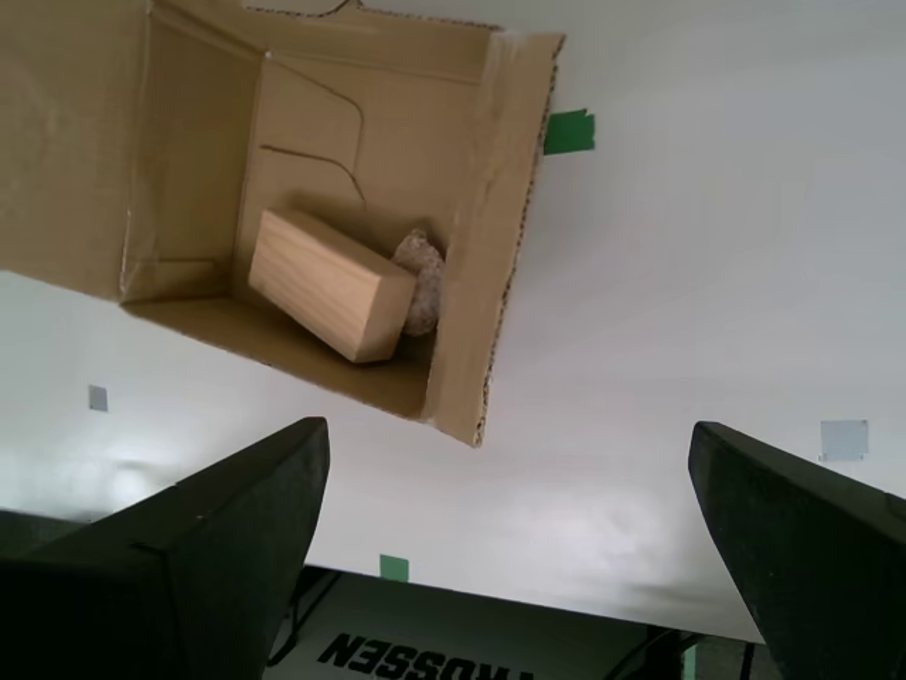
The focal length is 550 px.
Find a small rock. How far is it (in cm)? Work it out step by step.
Location: (421, 281)
Edges: (413, 230), (429, 332)
Span in pixels = √((429 - 413)² + (332 - 230)²) = 103 px
Real span ≈ 7.0 cm
Depth = focal length × real span / span in pixels = 550 × 7.0 / 103 = 37.4 cm
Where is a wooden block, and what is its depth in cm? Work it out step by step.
Location: (329, 284)
Edges: (303, 326), (352, 240)
Span in pixels = √((352 - 303)² + (326 - 240)²) = 99 px
Real span ≈ 6.6 cm
Depth = focal length × real span / span in pixels = 550 × 6.6 / 99 = 36.7 cm
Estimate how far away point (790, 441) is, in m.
0.330
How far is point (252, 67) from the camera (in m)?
0.408
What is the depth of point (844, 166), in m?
0.301
